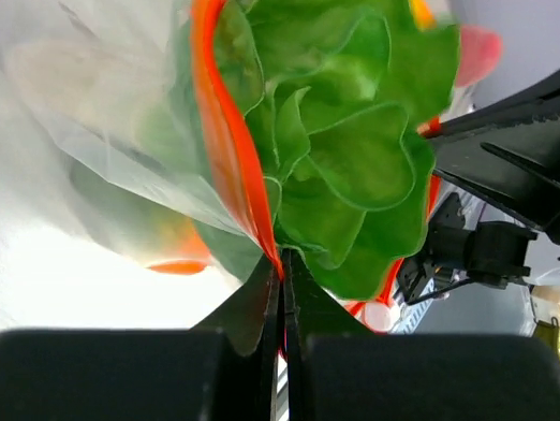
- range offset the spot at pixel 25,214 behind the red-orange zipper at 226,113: 156 mm
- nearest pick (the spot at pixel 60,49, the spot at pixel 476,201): the spot at pixel 60,49
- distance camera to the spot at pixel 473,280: 585 mm
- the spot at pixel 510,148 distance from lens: 202 mm
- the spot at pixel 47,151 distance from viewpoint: 298 mm
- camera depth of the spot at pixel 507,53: 692 mm
